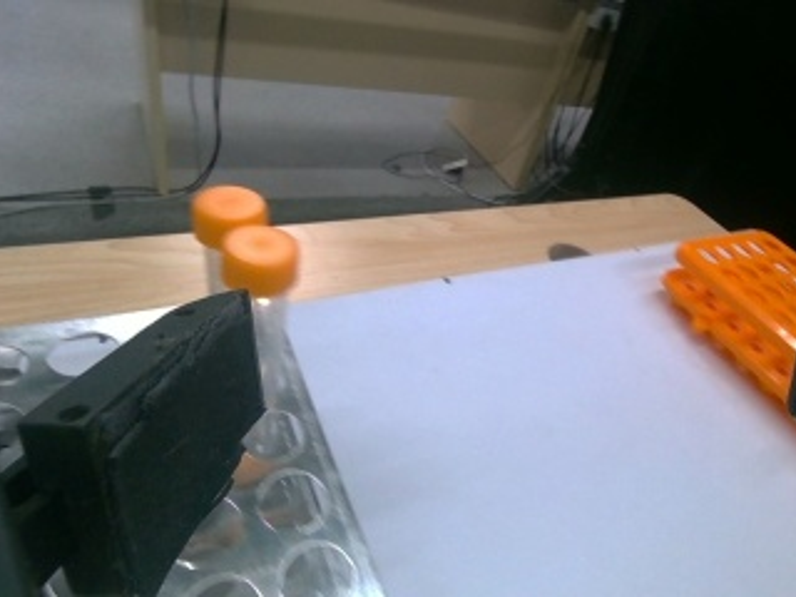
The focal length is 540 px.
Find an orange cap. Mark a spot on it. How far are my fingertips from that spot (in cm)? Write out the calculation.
Where the fingertips would meet: at (515, 307), depth ≈ 11.2 cm
Orange cap: at (227, 205), depth ≈ 16.1 cm
Ahead = object depth − fingertip depth = 16.1 − 11.2 = 4.9 cm
Right of the fingertips ≈ -8.1 cm
Down from the fingertips ≈ -3.0 cm
Distance = √(ahead² + right² + down²) = √(4.9² + (-8.1)² + (-3.0)²) = 9.9 cm
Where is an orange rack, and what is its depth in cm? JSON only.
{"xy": [745, 282], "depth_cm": 38.7}
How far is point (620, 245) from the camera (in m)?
0.517
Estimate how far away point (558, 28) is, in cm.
164.9
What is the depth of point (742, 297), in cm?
37.1
